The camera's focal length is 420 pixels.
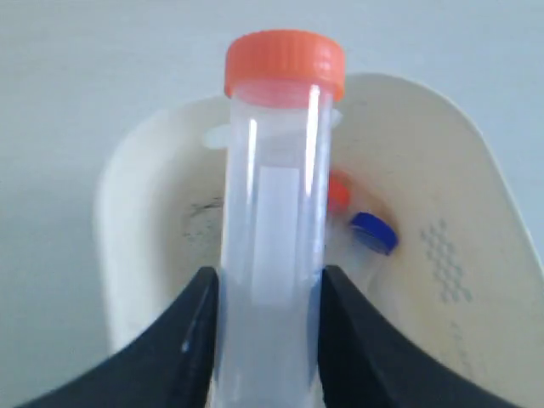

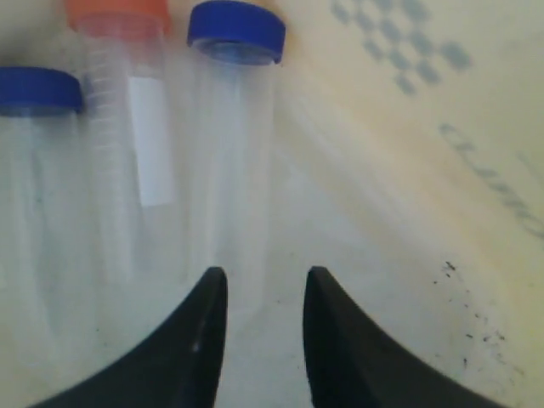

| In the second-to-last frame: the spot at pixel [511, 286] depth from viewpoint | 19.4 centimeters |
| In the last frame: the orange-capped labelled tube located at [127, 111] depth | 15.5 centimeters |
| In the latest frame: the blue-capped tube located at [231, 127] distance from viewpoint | 16.8 centimeters |
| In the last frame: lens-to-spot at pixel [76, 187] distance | 16.7 centimeters |
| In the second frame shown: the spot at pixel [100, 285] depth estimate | 17.1 centimeters |
